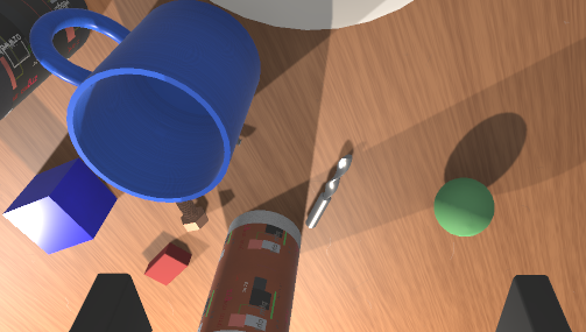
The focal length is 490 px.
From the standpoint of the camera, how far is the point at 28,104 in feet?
1.192

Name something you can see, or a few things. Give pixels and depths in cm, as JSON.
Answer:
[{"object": "block", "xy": [62, 206], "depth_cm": 36.0}, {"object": "ball", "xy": [464, 206], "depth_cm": 32.7}, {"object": "mug", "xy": [153, 114], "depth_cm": 32.6}]

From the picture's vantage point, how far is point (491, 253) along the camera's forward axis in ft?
1.318

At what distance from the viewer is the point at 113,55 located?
0.819 ft

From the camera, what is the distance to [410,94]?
321mm

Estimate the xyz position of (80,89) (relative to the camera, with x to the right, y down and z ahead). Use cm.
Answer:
(-9.9, -3.6, 23.9)

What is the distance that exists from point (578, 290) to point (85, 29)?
443mm

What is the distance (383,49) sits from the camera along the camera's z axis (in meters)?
0.305

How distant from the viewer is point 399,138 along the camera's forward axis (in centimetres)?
34.3

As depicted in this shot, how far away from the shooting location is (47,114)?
0.367m

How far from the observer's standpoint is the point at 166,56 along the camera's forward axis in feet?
0.793

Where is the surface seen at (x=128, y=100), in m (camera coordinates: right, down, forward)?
(-0.100, -0.040, 0.311)
